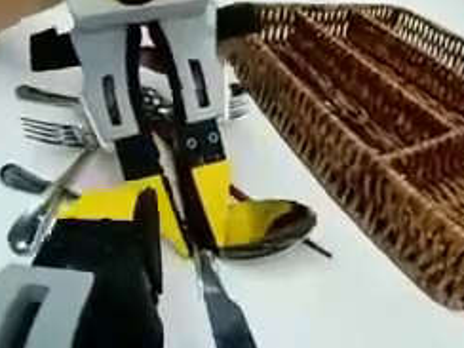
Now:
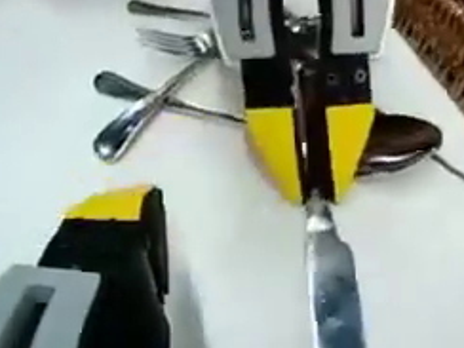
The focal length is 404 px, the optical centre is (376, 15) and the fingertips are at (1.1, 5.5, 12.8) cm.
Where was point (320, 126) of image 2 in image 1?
[190, 186]
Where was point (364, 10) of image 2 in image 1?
[205, 84]
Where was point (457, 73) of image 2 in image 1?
[318, 151]
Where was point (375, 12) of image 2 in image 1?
[215, 85]
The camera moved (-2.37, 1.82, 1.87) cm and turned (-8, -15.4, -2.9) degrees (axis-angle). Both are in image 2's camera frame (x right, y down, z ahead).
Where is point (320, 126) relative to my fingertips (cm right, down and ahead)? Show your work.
Same point in image 1: (190, 186)
Lens distortion: too large to triangulate
Depth by eye: about 17.4 cm
Right of the camera: about -2.5 cm
Down from the camera: about 5.0 cm
Offset = (right, down, depth) - fingertips = (-2.5, 5.0, 17.4) - (1.1, 5.5, 12.8) = (-3.6, -0.5, 4.6) cm
If I closed now, would that point be between the fingertips? no
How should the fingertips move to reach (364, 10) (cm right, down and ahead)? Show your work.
Same point in image 1: (205, 84)
Lens distortion: too large to triangulate
Depth by eye: about 17.8 cm
Right of the camera = (x - centre x) * depth / focal length = (364 - 376) * 17.8 / 404 = -0.5 cm
Down from the camera = (y - centre y) * depth / focal length = (10 - 15) * 17.8 / 404 = -0.2 cm
Offset = (right, down, depth) - fingertips = (-0.5, -0.2, 17.8) - (1.1, 5.5, 12.8) = (-1.6, -5.7, 5.0) cm
If I closed now, would that point be between the fingertips? no
